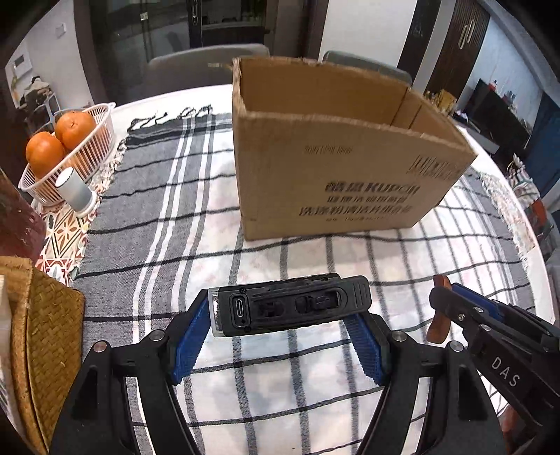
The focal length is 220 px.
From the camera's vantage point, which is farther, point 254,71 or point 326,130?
point 254,71

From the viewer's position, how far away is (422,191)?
0.607ft

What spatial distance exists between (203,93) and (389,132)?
504 millimetres

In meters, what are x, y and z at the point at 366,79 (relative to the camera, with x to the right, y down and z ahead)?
(0.112, -0.201, 0.201)

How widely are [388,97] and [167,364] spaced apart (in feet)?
1.146

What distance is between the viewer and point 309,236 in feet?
0.806

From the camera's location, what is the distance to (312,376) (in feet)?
0.562

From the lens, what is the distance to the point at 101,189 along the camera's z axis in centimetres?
25.8

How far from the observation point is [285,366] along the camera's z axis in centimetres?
17.5

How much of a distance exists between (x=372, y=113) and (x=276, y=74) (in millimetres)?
148

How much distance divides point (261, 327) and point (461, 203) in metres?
0.455

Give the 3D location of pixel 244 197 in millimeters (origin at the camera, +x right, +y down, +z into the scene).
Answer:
(-27, -32, 168)

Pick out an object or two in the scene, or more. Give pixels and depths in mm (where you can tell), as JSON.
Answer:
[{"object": "cardboard box", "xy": [329, 175], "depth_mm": 155}, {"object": "small white cylinder", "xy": [75, 191]}, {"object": "woven basket", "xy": [45, 336]}, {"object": "white wire basket", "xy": [101, 140]}, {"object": "checked cloth", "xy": [308, 252], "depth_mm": 236}]

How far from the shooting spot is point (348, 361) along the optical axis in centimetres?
18.0

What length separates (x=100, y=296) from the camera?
0.601 feet

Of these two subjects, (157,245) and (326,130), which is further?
(157,245)

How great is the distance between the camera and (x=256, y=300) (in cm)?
8.8

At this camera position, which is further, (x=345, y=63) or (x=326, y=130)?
(x=345, y=63)
